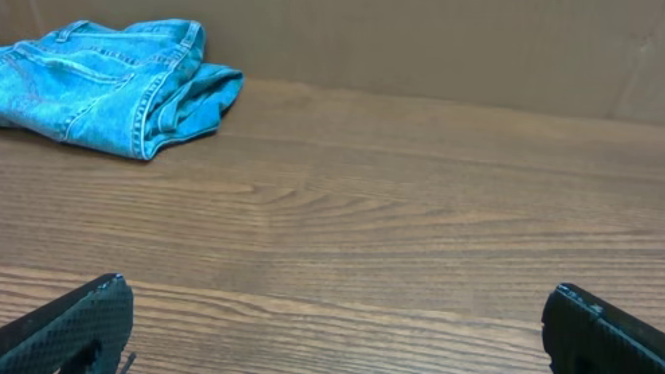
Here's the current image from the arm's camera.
By my estimate, the light-blue garment @ x=114, y=90 is 44.2 centimetres from the camera.
The arm's lateral step to align the jaws with the light-blue garment @ x=114, y=90 is 23.1 centimetres to the left.
